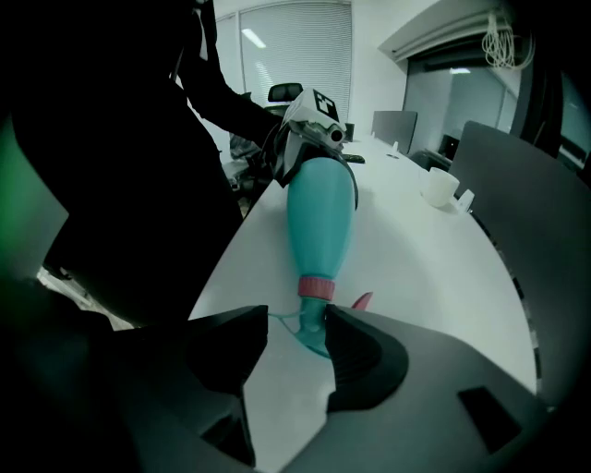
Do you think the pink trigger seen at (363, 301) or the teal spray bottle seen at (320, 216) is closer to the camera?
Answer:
Going with the teal spray bottle.
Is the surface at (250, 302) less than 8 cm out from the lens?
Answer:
No
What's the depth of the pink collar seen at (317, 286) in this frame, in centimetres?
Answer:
The depth is 10 cm.
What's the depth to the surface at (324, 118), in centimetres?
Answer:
About 17 cm from the camera.
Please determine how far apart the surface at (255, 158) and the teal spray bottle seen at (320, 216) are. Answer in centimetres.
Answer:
135 cm or so.
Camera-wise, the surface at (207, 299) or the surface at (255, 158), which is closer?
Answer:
I'd say the surface at (207, 299).
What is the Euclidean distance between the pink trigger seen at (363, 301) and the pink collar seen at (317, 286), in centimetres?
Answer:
Close to 8 cm.
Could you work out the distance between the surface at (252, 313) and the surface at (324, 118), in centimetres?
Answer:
About 25 cm apart.
